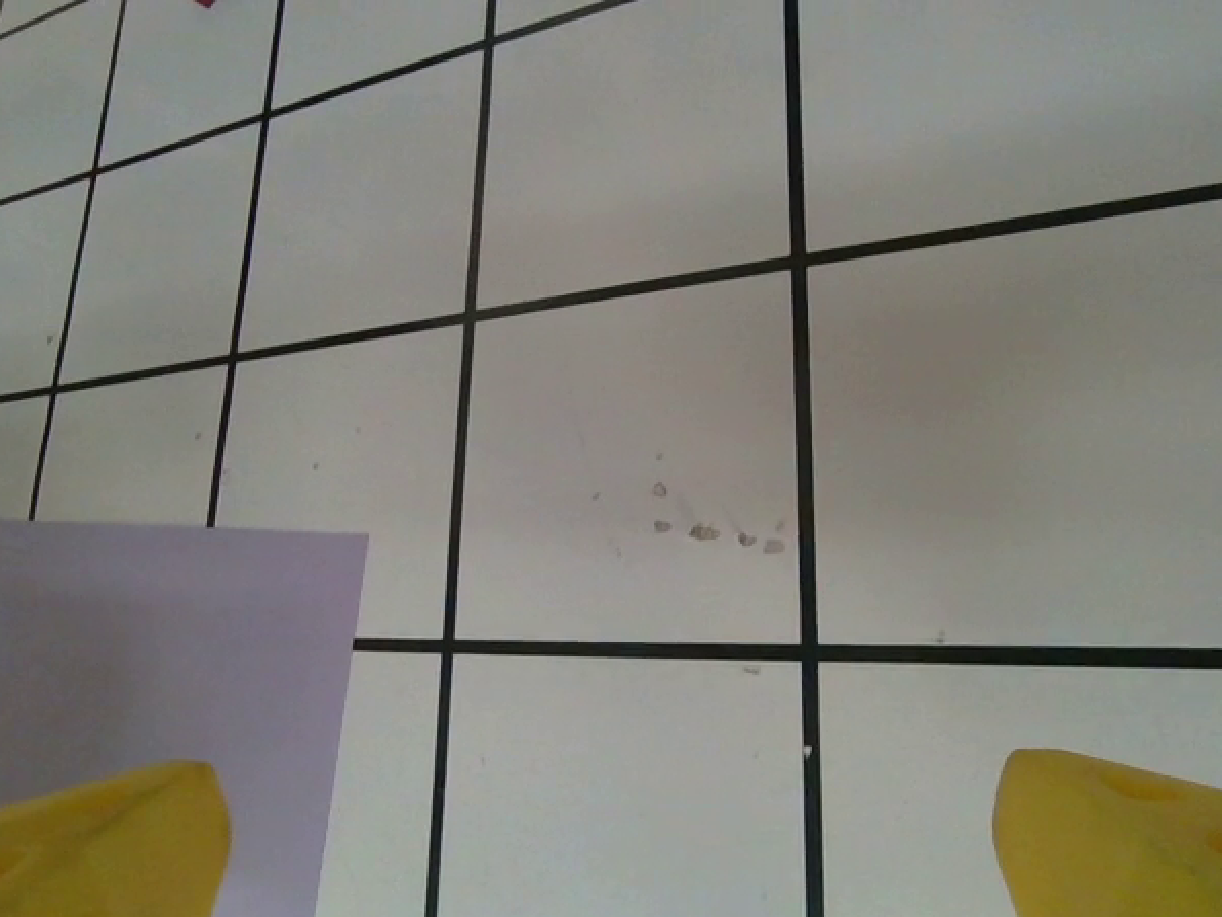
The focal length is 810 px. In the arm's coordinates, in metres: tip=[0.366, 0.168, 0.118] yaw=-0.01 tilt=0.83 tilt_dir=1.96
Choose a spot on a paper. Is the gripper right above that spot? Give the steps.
Paper: at (158, 655)
Going straight down, the gripper lands at: (787, 767)
Gap right in the picture ~ -0.208 m
Gap up in the picture ~ 0.036 m
Picture right, in the arm's axes = (cos(yaw), sin(yaw)) = (cos(-0.01), sin(-0.01)) = (1.000, -0.010)
Picture up, in the arm's axes = (-sin(yaw), cos(yaw)) = (0.010, 1.000)
Move = gap right * picture right + gap up * picture up = -0.208 * (1.000, -0.010) + 0.036 * (0.010, 1.000) = (-0.208, 0.038) m
Target = tip + move = (0.366, 0.168) + (-0.208, 0.038) = (0.158, 0.206) m
Distance to move = sqrt((-0.208)**2 + 0.038**2) = 0.211 m
Lined up (within 0.02 m)? 0.211 >= 0.02, so no
